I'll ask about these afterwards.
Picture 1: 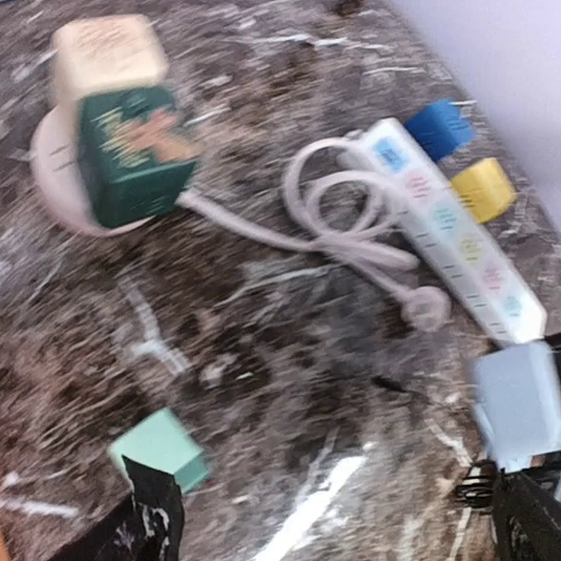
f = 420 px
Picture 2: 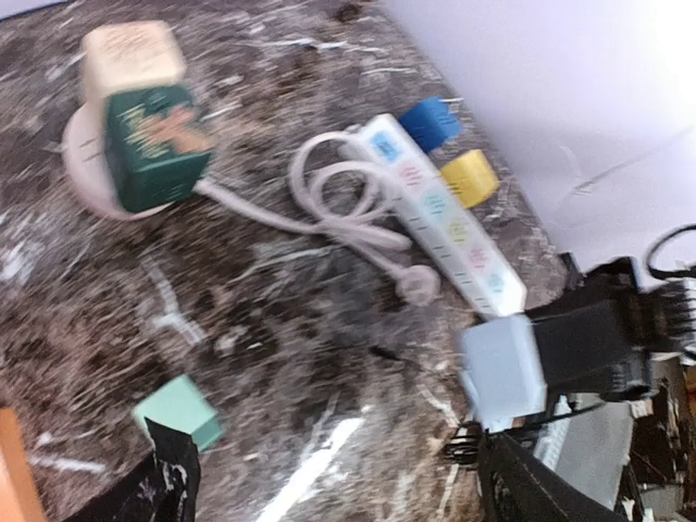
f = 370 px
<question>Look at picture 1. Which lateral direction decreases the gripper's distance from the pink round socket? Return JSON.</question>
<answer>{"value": "left"}</answer>
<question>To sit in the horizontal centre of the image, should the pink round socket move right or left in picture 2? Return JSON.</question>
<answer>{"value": "right"}</answer>
